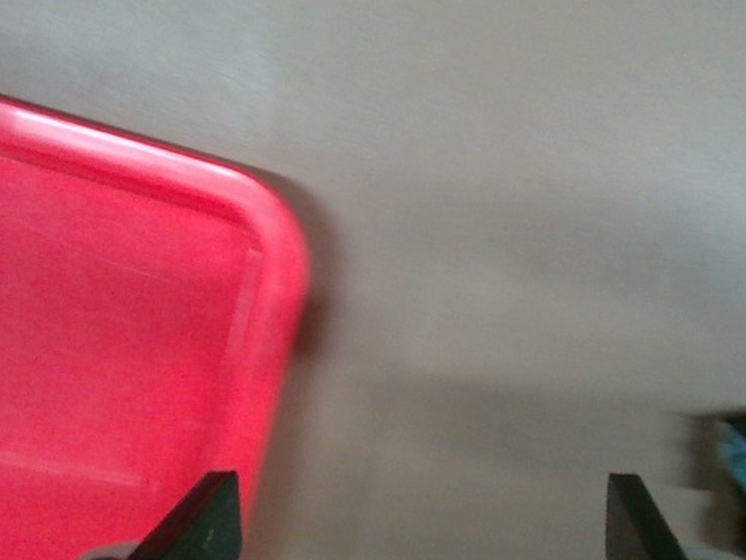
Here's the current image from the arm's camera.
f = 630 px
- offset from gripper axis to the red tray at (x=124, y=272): 127 mm to the left, 56 mm up
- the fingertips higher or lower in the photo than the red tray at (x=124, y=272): lower
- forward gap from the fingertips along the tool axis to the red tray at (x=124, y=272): 92 mm
